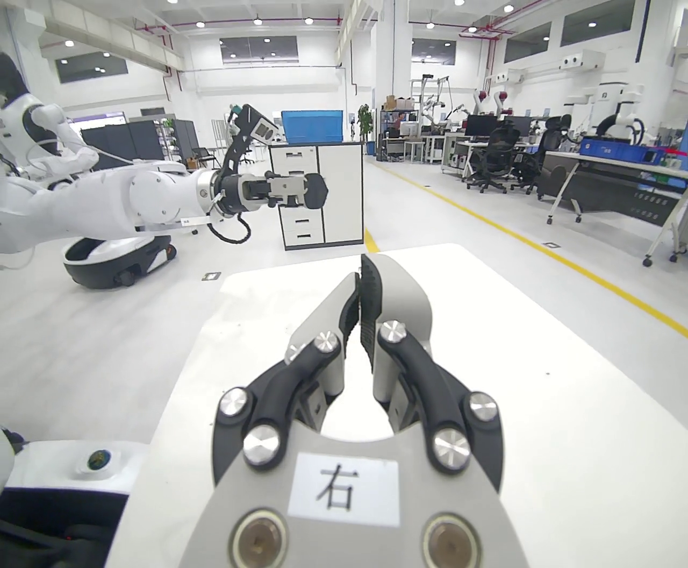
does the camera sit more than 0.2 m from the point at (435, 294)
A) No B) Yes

B

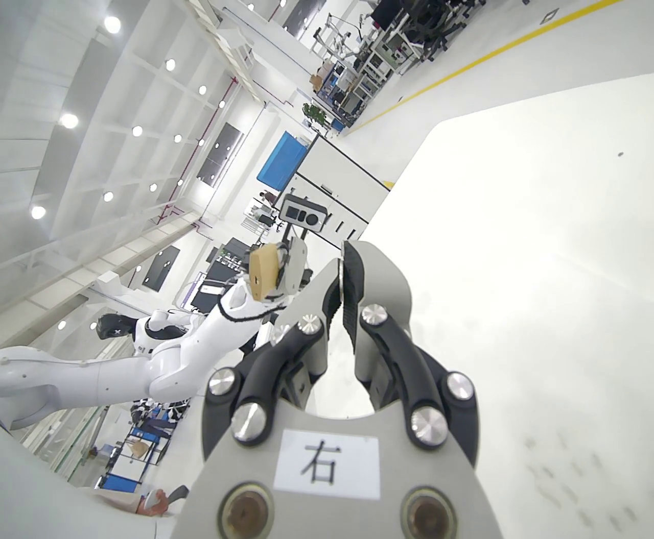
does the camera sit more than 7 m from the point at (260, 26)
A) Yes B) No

B

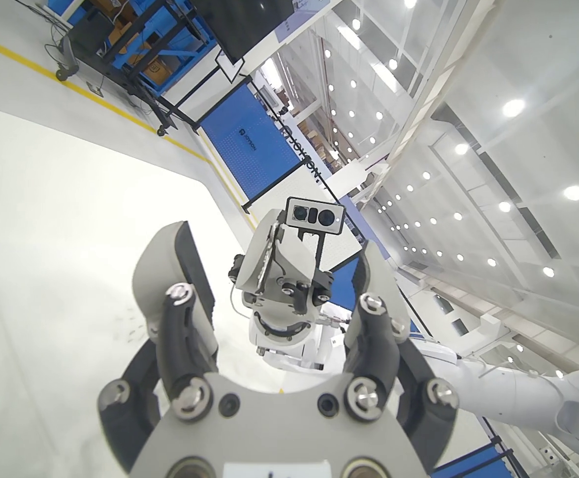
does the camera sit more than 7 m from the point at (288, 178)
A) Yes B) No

B

